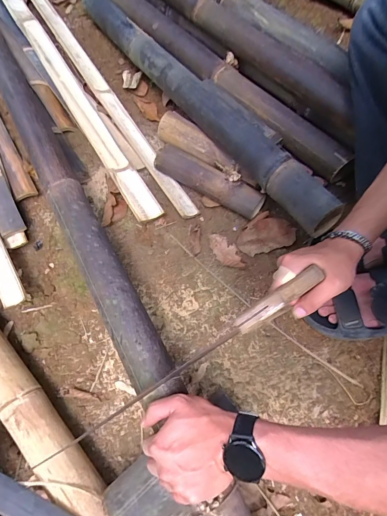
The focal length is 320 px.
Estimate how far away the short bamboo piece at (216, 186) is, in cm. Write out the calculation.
Edges: (156, 154), (260, 209)
Real span ~ 24.3 cm
Apparent span = sqrt((260 - 156)**2 + (209 - 154)**2) = 118 px
Depth = focal length * real span / apparent span = 320 * 24.3 / 118 = 65.9 cm
